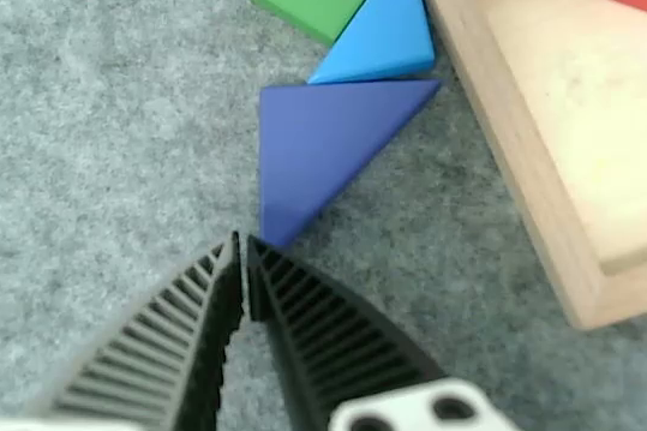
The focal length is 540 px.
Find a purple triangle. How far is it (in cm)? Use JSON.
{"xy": [323, 131], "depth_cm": 13.8}
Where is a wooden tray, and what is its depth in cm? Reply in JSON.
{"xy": [574, 77], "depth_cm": 14.1}
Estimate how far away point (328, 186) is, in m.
0.136
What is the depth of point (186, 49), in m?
0.159
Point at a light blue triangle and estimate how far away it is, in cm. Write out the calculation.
Pixel: (384, 42)
Opposite edges: (357, 13), (431, 66)
Size in pixels = √((431 − 357)² + (66 − 13)²) = 91 px
Real size ≈ 2.4 cm
Depth = focal length × real size ÷ size in pixels = 540 × 2.4 ÷ 91 = 14.2 cm
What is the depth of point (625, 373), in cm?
12.7
